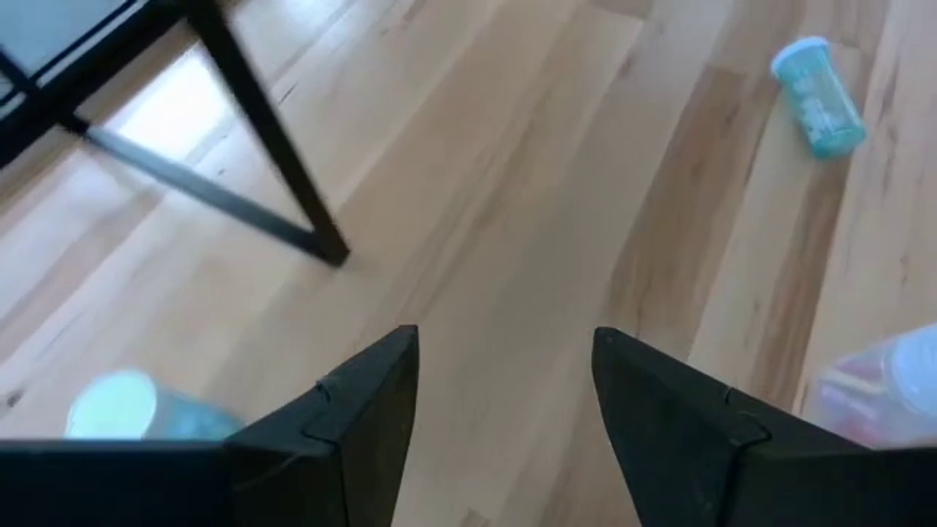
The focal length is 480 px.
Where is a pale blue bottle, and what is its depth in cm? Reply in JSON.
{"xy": [822, 103], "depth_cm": 24.8}
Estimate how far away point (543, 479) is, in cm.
18.6
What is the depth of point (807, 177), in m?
0.244
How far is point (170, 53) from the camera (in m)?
0.297
